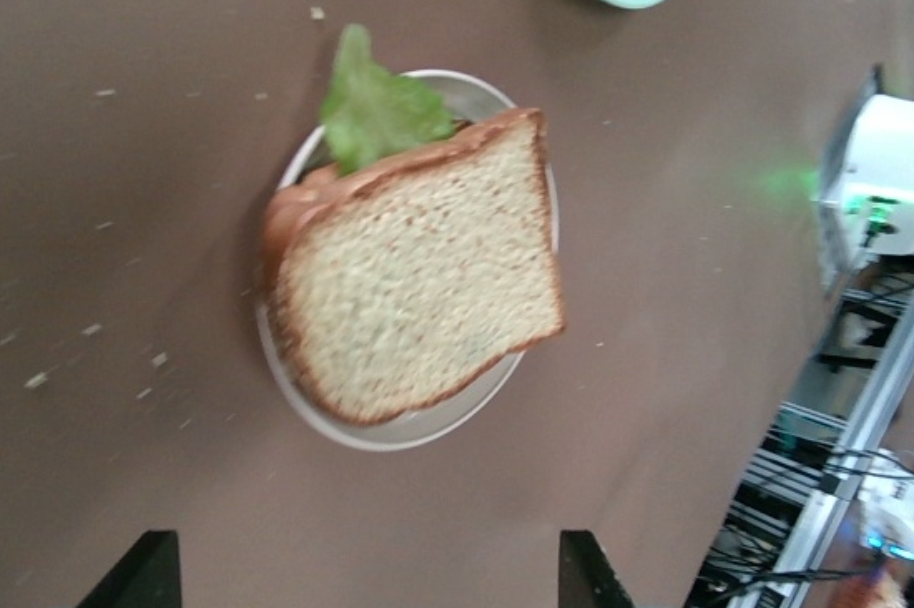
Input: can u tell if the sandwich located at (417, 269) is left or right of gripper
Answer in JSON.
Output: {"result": "right"}
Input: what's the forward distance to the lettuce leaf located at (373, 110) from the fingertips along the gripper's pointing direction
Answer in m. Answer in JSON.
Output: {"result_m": 0.144}
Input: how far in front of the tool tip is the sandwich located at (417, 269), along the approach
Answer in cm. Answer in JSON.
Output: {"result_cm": 13.2}
